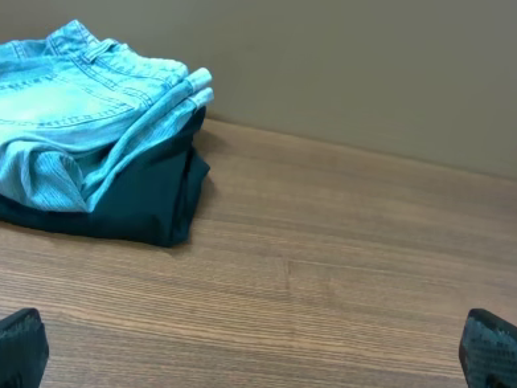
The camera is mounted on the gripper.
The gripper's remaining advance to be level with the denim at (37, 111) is 0.306 meters.
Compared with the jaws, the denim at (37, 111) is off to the left.
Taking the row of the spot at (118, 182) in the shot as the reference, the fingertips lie below it.
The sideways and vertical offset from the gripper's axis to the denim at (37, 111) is 0.201 meters to the left and 0.045 meters down.
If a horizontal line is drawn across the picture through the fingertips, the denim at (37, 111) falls above it.
